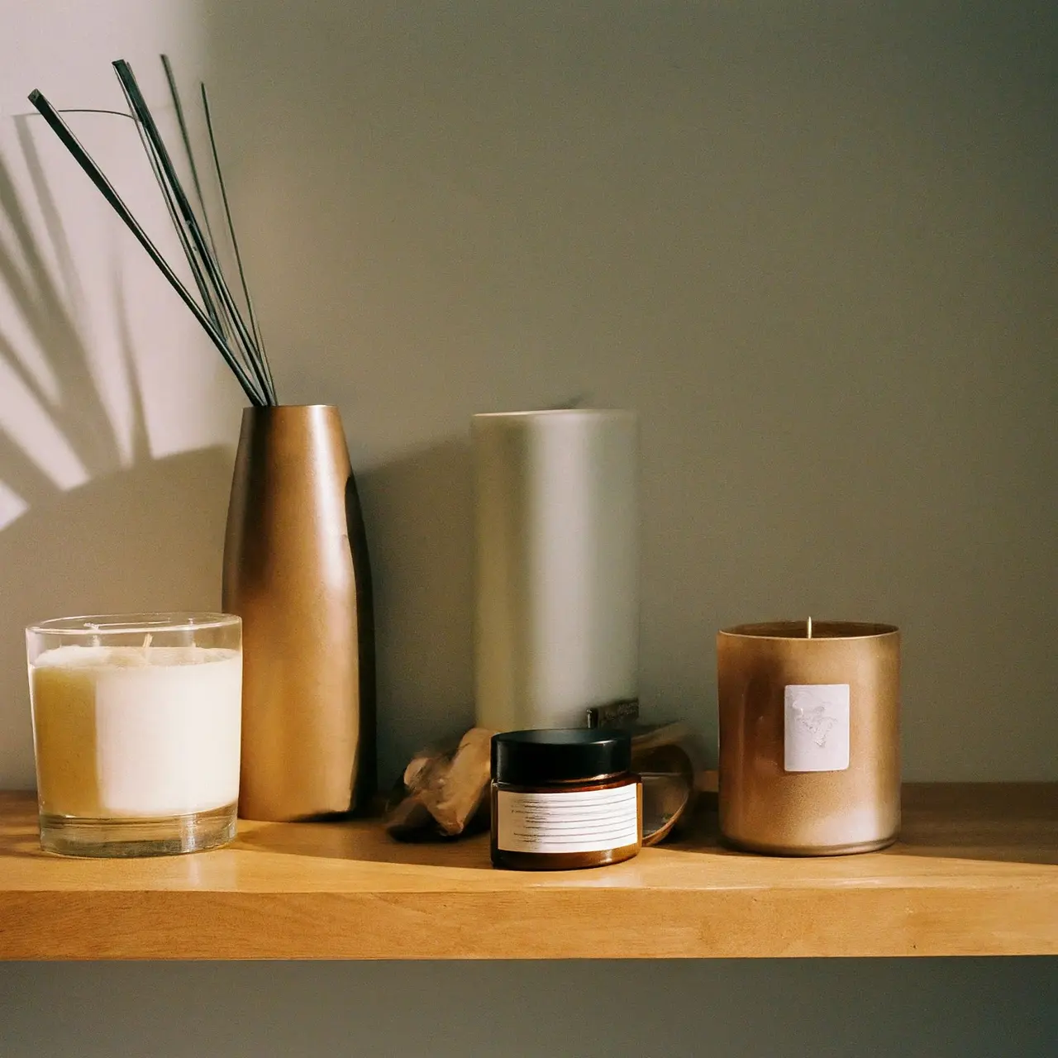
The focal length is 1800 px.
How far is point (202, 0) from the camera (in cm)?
85.1
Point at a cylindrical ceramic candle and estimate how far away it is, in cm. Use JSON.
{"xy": [555, 564], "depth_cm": 78.2}
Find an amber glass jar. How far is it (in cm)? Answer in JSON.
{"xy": [564, 800], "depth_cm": 70.7}
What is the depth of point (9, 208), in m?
0.853
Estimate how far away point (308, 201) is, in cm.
85.3
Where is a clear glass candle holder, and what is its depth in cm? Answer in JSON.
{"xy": [135, 732], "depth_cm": 74.0}
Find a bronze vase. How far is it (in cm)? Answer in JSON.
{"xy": [299, 617], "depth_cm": 79.2}
